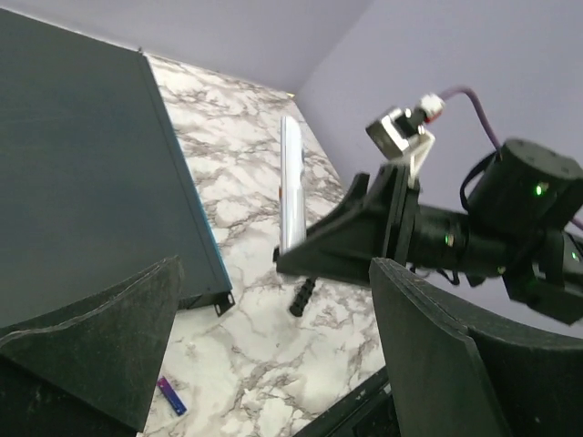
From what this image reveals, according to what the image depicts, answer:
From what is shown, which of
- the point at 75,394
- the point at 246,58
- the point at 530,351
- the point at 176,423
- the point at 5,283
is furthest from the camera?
the point at 246,58

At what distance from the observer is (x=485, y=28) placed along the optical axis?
2.303ft

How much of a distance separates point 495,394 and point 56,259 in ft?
1.259

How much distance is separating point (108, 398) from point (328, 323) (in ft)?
1.717

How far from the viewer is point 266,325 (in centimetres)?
50.9

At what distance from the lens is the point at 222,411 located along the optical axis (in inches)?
15.92

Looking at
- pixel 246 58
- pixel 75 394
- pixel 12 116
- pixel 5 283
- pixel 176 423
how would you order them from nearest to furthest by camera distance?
pixel 75 394 < pixel 5 283 < pixel 176 423 < pixel 12 116 < pixel 246 58

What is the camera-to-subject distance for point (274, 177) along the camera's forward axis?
2.385 ft

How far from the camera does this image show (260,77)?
91.2cm

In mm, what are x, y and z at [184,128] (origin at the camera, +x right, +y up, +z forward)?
(-196, 168, 635)

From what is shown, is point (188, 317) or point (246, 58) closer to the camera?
point (188, 317)

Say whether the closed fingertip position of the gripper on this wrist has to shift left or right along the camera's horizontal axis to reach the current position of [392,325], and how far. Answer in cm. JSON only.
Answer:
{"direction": "right", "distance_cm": 4.2}

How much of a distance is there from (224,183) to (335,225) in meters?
0.380

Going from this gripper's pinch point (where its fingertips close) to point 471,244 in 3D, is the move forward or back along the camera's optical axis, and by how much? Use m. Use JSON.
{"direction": "forward", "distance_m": 0.154}

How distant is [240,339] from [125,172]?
0.856 feet

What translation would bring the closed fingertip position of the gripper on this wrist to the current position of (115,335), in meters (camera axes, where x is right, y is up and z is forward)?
(-0.042, -0.011, -0.054)

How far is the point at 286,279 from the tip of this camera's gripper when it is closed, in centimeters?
44.4

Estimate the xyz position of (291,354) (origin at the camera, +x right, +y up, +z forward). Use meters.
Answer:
(-0.004, -0.188, 0.509)

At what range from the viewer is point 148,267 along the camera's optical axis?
39.7cm

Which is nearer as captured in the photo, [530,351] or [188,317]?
[530,351]

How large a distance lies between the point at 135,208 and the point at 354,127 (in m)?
0.637

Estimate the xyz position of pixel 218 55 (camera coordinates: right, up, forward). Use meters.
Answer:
(-0.170, 0.375, 0.792)

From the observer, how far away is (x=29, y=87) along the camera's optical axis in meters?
0.426

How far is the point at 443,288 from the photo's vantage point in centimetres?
78.8

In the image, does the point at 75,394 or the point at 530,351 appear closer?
the point at 530,351

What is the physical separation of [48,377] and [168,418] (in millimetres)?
351

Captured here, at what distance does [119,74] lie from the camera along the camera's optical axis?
541 mm
